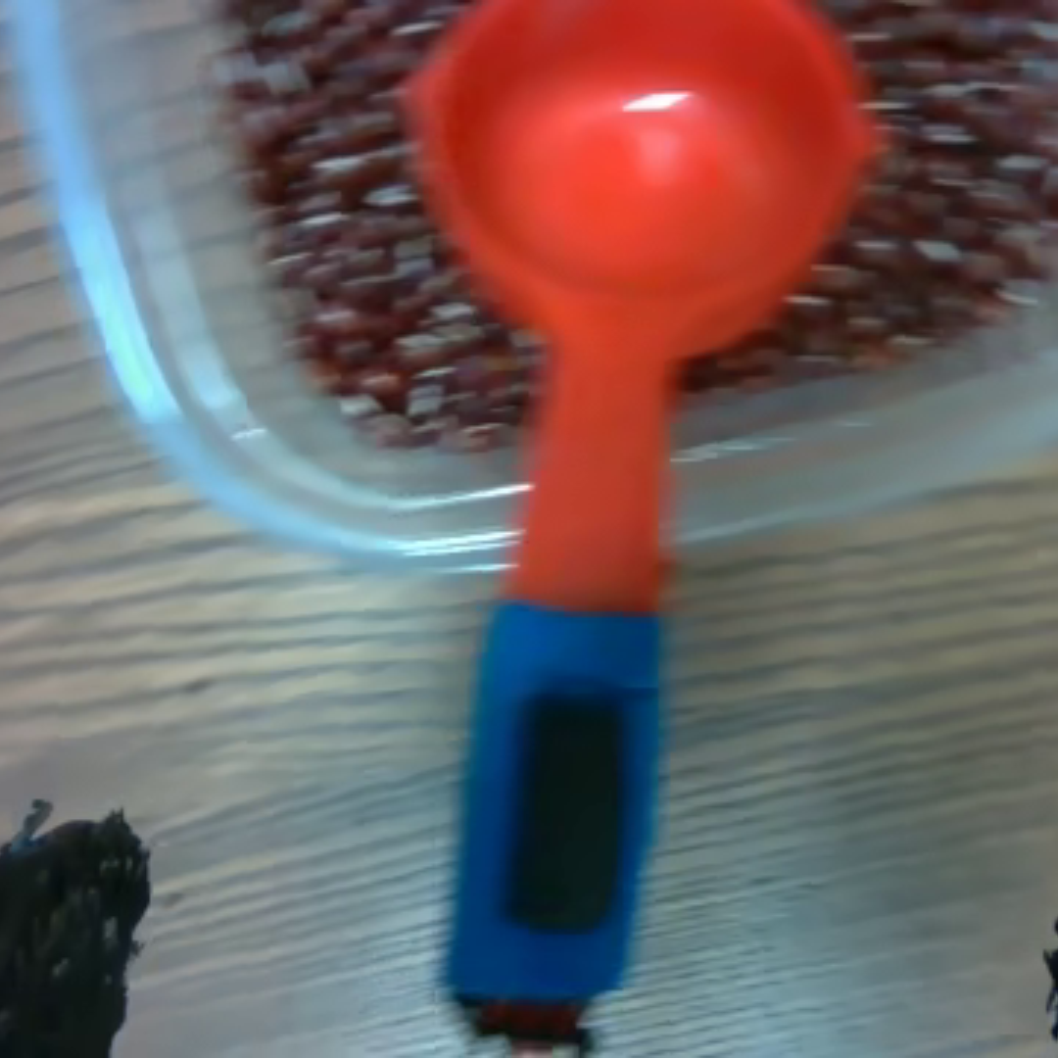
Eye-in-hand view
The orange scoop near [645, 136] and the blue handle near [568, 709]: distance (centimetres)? 10.1 cm
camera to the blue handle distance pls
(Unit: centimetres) 11.4 cm
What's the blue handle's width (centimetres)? 2.2 cm
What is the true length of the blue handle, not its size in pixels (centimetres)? 4.5 cm
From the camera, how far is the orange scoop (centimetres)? 16.2 cm
